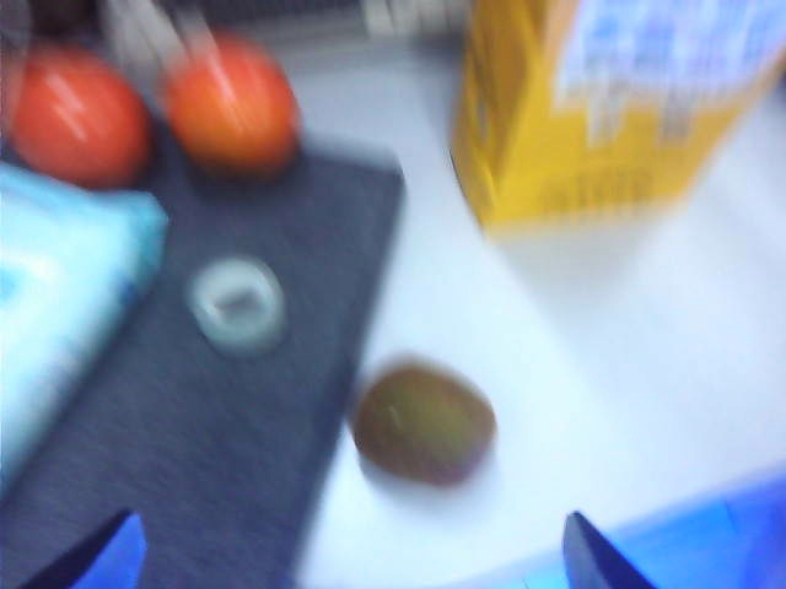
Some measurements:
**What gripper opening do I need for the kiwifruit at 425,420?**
65 millimetres

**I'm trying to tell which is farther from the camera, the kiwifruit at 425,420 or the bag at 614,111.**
the bag

